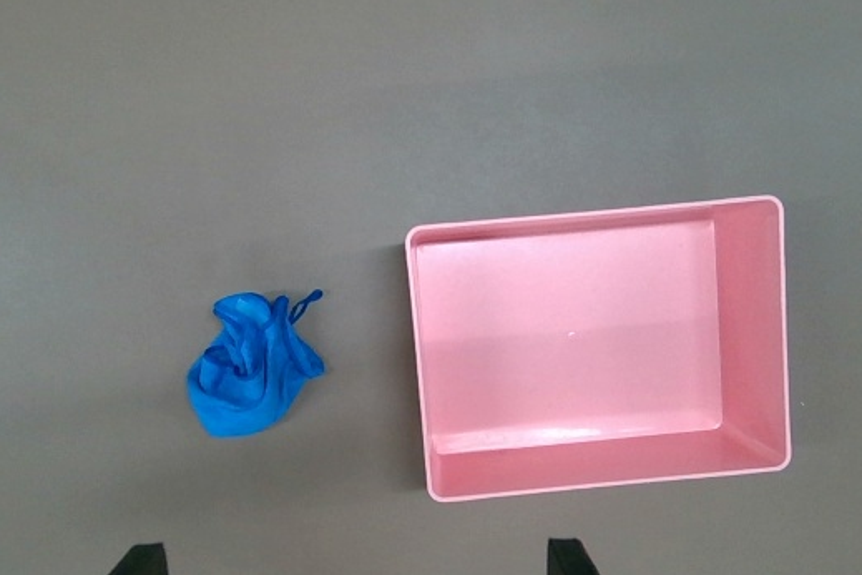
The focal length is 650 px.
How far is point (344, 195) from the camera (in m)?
0.629
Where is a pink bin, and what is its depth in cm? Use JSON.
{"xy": [605, 348], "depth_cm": 64.0}
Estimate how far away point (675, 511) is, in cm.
65.9
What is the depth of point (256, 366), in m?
0.608
